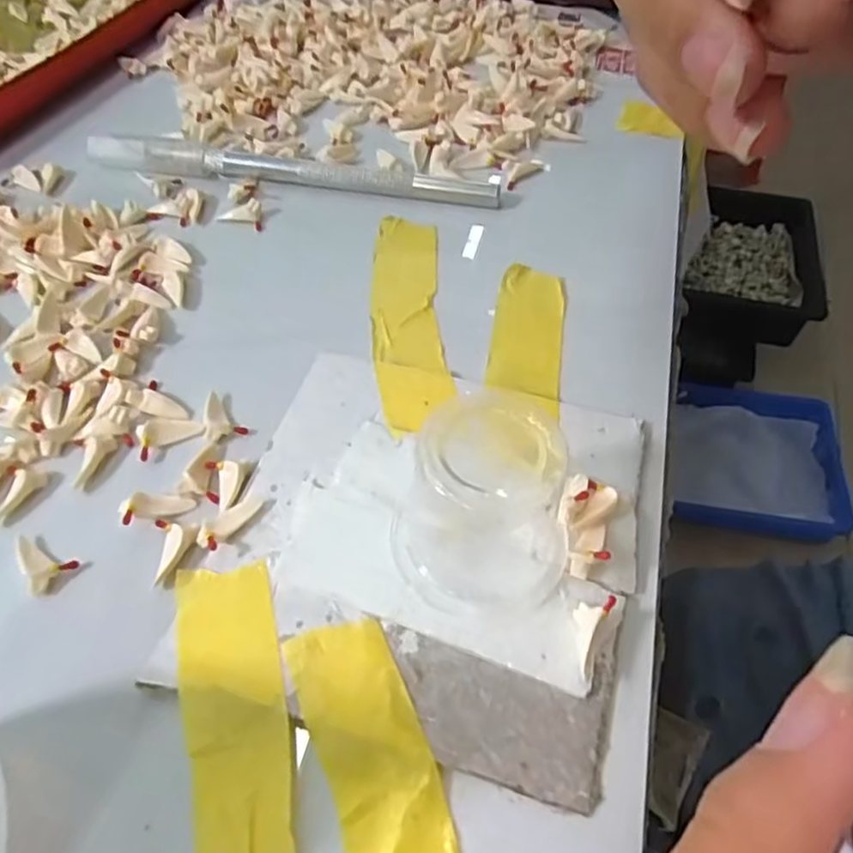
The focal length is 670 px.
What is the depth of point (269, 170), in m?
0.231
